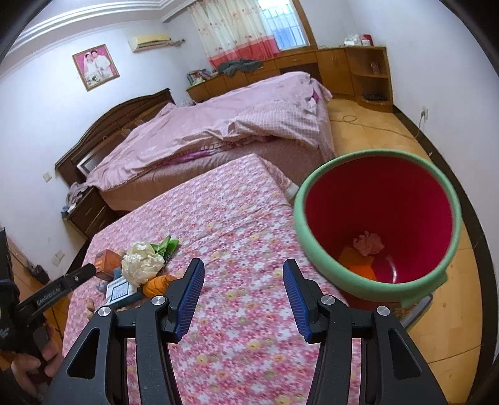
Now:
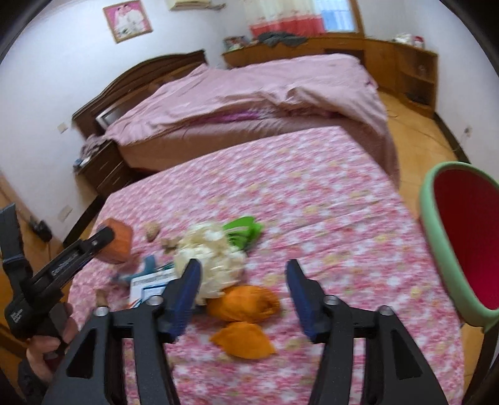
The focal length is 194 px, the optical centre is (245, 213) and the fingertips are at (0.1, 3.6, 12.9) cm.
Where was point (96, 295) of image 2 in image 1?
[86, 307]
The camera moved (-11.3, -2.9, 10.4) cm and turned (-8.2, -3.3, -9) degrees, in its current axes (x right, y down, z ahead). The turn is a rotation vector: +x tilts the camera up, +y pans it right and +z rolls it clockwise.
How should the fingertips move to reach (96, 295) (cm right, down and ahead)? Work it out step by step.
Match in image 1: (86, 307)
Lens distortion: too large to triangulate
Depth ~ 20.1 cm
Right of the camera ~ -21.9 cm
Down from the camera ~ 12.1 cm
Offset = (right, down, depth) - fingertips = (-21.9, 12.1, 20.1) - (0.1, 3.6, 12.9) = (-22.0, 8.5, 7.2) cm
Between the fingers? no
